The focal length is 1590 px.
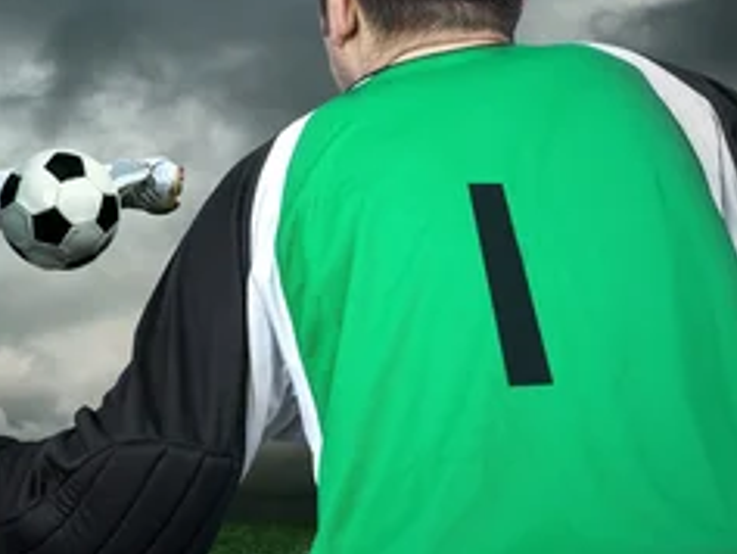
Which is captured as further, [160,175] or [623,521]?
[160,175]

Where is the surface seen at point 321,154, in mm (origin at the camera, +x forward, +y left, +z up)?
(1834, 54, 140)

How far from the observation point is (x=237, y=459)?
1.89 metres

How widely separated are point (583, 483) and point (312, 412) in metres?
0.34

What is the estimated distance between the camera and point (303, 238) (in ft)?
5.92

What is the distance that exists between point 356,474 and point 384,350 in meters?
0.14

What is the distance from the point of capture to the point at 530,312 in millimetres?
1692

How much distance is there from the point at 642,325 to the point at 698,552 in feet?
0.79

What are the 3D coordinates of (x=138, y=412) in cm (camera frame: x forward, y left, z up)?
(187, 27, -16)

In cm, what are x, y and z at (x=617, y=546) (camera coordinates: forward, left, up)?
(167, -25, -28)

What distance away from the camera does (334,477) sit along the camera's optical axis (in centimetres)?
174

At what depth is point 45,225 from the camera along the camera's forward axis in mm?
4643

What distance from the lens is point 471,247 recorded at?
1713 millimetres

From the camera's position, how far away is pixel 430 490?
1.68 m

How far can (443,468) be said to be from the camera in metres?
1.68

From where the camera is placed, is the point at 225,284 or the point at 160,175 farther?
the point at 160,175

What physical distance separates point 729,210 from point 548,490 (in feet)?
1.65

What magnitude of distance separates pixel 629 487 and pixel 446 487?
7.3 inches

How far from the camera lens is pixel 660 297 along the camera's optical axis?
173 centimetres

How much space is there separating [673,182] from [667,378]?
0.23m
